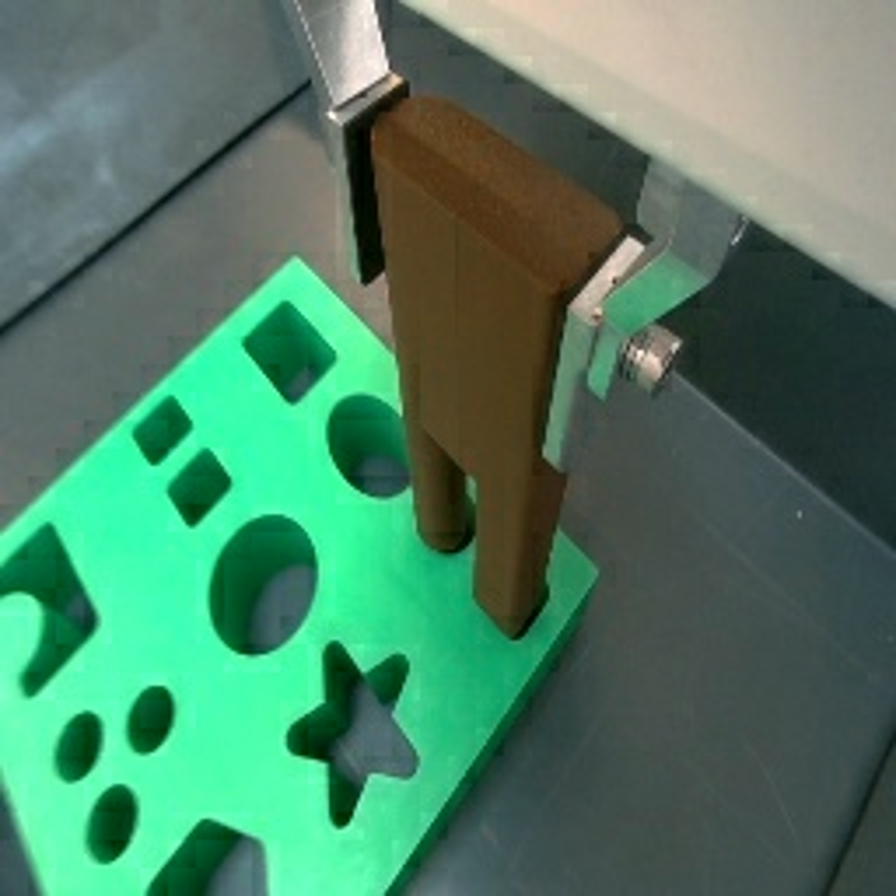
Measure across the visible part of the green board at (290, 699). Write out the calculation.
Physical size: about 23.4 cm
Opposite edges: (73, 470), (424, 841)
Apparent size = sqrt((424 - 73)^2 + (841 - 470)^2) = 511 px
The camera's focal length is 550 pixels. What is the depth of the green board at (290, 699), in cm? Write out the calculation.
Depth = focal length * physical size / apparent size = 550 * 23.4 / 511 = 25.2 cm
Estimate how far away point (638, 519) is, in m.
0.311
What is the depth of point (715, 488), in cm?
31.4
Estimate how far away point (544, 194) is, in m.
0.121
